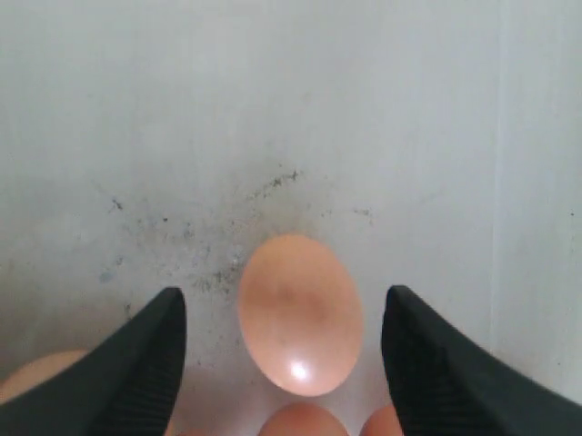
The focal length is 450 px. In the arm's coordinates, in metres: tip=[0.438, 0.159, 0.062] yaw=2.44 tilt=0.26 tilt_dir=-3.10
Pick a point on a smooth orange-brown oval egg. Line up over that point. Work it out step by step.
Smooth orange-brown oval egg: at (300, 306)
Going straight down, the gripper lands at: (272, 286)
Offset right in the picture ≈ 0.008 m
Offset up in the picture ≈ -0.005 m
Picture right, in the arm's axes = (cos(yaw), sin(yaw)) = (cos(2.44), sin(2.44)) = (-0.764, 0.645)
Picture up, in the arm's axes = (-sin(yaw), cos(yaw)) = (-0.645, -0.764)
Move = offset right × picture right + offset up × picture up = 0.008 × (-0.764, 0.645) + (-0.005) × (-0.645, -0.764) = (-0.003, 0.009) m
Target = tip + move = (0.438, 0.159) + (-0.003, 0.009) = (0.435, 0.168) m
Distance to move = √((-0.003)² + 0.009²) = 0.009 m
Lined up to begin with (within 0.02 m)? 0.009 < 0.02, so yes
